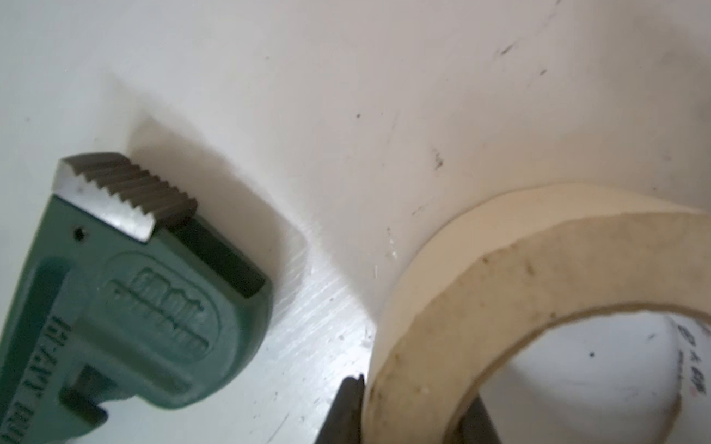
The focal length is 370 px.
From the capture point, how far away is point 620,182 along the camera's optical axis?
0.092m

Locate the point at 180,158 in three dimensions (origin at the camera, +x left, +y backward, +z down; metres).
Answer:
(0.048, -0.110, -0.017)

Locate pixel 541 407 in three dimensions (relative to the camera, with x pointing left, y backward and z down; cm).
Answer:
(-6.1, -11.5, 5.6)

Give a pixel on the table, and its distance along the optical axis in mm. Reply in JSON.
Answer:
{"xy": [397, 7], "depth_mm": 89}

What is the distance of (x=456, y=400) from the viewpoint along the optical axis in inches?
2.85

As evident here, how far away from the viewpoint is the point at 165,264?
97 millimetres

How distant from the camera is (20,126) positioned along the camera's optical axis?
0.115 meters

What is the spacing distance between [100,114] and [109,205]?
0.098ft

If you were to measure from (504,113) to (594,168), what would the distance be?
1.16 inches

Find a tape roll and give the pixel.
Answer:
(623, 260)

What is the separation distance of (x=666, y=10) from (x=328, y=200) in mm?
101

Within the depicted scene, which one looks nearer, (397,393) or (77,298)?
(397,393)

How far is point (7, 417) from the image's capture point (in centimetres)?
12.8

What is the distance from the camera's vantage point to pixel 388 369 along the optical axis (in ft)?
0.240

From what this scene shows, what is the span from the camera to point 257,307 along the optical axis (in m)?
0.103

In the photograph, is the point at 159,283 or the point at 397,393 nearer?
the point at 397,393

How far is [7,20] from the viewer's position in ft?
0.349

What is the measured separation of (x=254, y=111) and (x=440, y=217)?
58 millimetres
